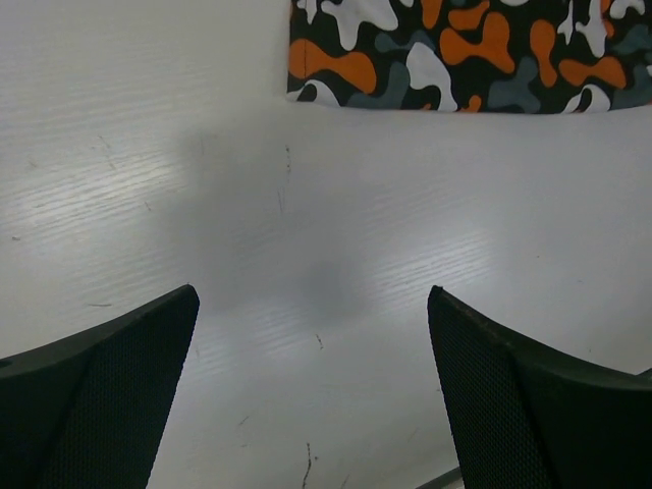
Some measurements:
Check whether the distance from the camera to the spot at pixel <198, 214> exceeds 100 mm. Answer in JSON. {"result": true}
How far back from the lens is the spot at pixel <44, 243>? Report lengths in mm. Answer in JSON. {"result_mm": 228}
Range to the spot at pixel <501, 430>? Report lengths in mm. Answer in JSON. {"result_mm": 85}
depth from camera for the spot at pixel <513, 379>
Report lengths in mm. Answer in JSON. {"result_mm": 79}
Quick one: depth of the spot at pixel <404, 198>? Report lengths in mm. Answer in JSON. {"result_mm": 289}
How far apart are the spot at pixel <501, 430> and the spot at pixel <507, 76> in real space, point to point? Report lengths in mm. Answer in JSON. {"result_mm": 264}
